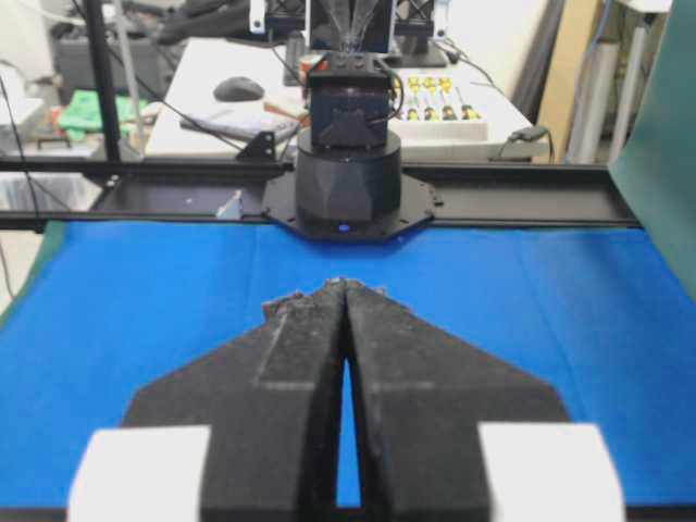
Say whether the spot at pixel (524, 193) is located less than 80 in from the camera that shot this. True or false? True.
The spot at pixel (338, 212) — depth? The depth is 29.3 in.
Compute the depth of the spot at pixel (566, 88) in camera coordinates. The depth is 95.5 in.
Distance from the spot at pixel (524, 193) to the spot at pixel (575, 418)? That's roughly 30.8 in.
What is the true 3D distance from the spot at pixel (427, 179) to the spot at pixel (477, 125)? Somewhere around 11.8 in.
